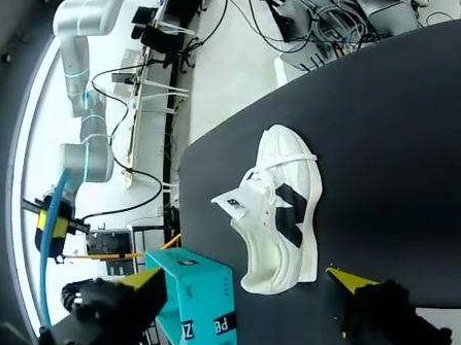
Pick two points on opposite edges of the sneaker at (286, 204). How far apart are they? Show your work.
Real span ≈ 15.3 cm
Edges: (231, 225), (320, 193)
Span in pixels = √((320 - 231)² + (225 - 193)²) = 95 px
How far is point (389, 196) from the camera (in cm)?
24.8
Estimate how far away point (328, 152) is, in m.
0.331
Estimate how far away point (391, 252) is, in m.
0.241
